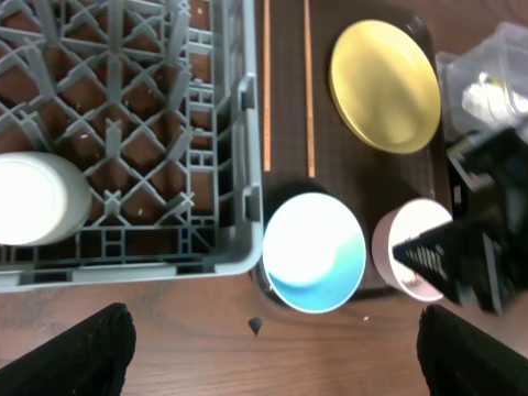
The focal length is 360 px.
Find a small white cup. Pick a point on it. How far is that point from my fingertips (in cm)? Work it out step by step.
Where the fingertips would meet: at (267, 325), depth ≈ 9.5 cm
Small white cup: at (24, 198), depth ≈ 21.9 cm
Ahead = object depth - fingertip depth = 21.9 - 9.5 = 12.4 cm
Right of the fingertips ≈ -15.1 cm
Down from the fingertips ≈ -3.4 cm
Straight-line distance = √(ahead² + right² + down²) = √(12.4² + (-15.1)² + (-3.4)²) = 19.8 cm
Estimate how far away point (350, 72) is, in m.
0.47
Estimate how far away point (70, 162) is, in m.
0.32
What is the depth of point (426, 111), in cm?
50.6
